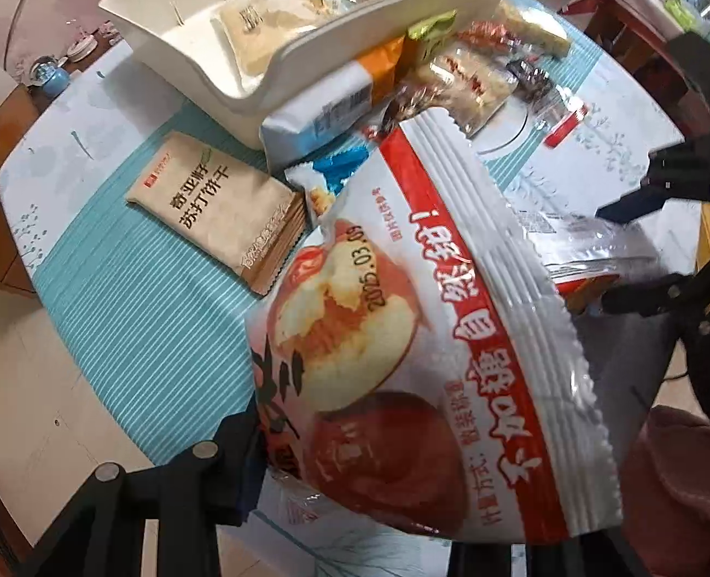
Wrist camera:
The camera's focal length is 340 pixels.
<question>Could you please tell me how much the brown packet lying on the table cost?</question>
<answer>I'm afraid the photo doesn't show what that packet cost.</answer>
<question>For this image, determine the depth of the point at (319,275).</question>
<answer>Estimated at 81 mm.</answer>
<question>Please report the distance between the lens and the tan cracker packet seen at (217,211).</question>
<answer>187 mm.</answer>
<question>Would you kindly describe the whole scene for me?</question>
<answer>A black gripper is in the foreground, with a red and white packet with Chinese writing held up close to the camera. Behind it is a table with a teal and white patterned covering, holding a brown packet, a cream-coloured bin and several other wrapped items. Part of a tiled floor is visible on the left, and more black gripper-like parts reach in from the right.</answer>
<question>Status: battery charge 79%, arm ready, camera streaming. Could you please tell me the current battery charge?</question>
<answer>It is 79%.</answer>
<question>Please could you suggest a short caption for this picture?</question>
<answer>A red and white snack packet held up above a table of wrapped treats.</answer>
